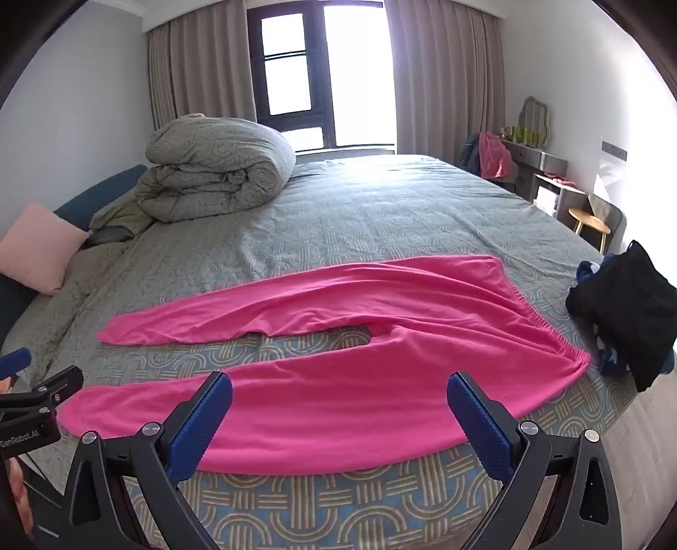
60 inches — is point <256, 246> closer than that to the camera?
Yes.
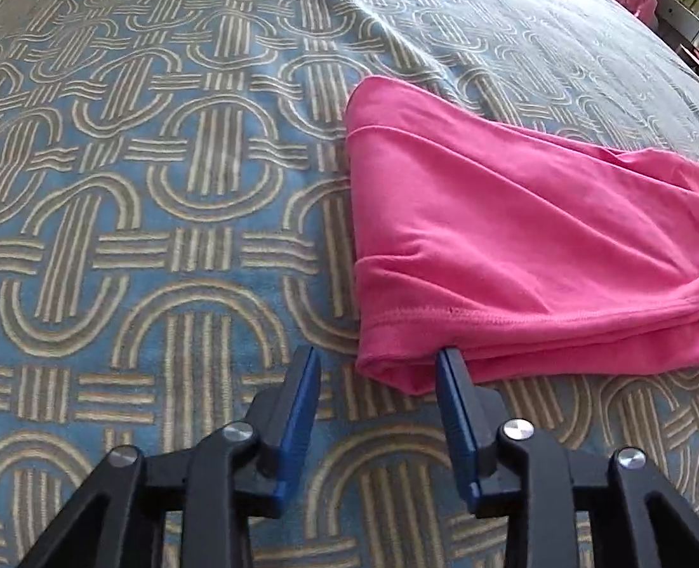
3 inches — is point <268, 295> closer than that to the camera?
No.
